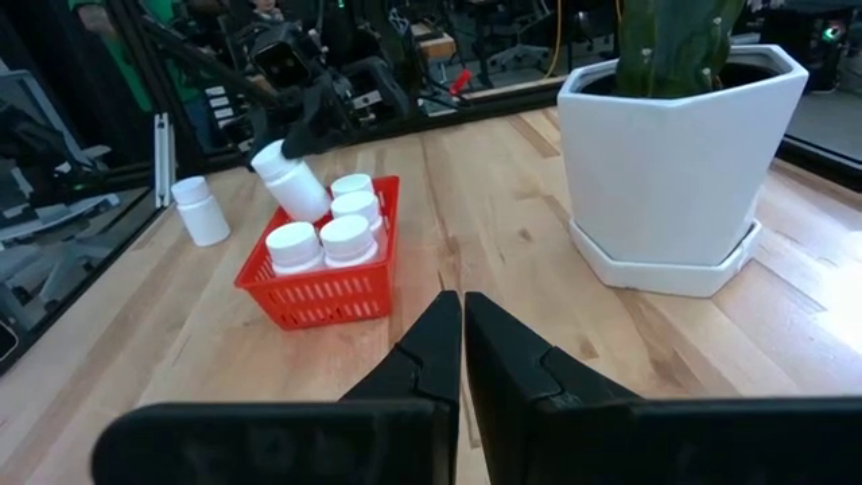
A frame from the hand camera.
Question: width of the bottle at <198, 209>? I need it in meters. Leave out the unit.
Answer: 0.041

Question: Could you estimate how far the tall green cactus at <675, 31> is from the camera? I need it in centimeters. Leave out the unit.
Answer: 24.4

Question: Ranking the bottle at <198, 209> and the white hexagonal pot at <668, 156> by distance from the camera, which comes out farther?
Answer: bottle

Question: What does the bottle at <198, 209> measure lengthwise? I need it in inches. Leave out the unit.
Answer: 3.0

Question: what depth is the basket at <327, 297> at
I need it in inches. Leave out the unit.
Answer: 12.4

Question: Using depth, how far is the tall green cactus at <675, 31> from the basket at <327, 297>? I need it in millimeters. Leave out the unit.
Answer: 274

